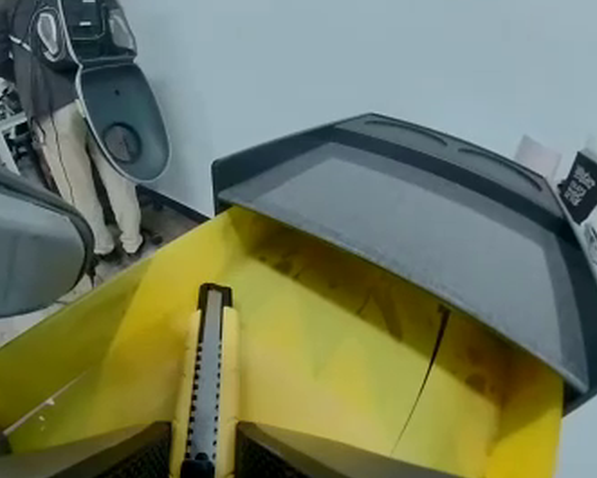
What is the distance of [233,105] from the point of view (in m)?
1.16

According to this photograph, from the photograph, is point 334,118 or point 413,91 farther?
point 334,118

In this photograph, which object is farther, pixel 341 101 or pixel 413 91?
pixel 341 101

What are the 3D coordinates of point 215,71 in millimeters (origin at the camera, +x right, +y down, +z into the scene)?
(-322, -765, 1137)

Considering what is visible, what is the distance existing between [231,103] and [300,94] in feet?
1.15

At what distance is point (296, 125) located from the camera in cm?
103.2

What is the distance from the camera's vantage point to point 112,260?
126.2 cm

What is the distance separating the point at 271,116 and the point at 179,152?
688mm

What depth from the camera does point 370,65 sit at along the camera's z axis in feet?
2.70

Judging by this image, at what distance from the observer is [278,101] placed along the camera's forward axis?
103.7 cm

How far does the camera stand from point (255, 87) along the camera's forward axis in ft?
3.50

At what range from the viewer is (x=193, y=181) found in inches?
58.25

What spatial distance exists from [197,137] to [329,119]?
29.07 inches

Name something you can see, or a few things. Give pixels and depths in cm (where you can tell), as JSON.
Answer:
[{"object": "yellow-and-black utility knife", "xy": [199, 435], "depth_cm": 8.1}, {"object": "dark grey lid", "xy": [430, 229]}, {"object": "open yellow box", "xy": [358, 327]}]

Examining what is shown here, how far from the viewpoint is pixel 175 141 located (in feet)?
4.79

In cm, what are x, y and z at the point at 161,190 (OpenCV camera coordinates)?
(-90.4, -36.5, 171.7)

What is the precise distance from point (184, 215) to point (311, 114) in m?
1.06
